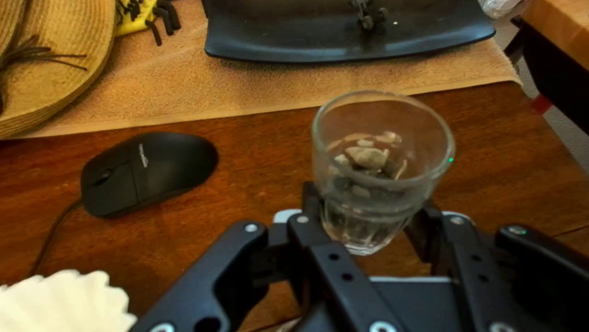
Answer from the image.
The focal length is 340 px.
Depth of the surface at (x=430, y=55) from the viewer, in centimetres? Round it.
32 cm

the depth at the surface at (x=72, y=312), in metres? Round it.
0.21 m

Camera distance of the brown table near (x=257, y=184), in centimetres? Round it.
28 cm

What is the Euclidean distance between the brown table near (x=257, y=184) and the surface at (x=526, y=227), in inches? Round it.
8 in

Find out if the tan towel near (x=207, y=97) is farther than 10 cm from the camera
yep

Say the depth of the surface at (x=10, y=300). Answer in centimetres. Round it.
20 cm

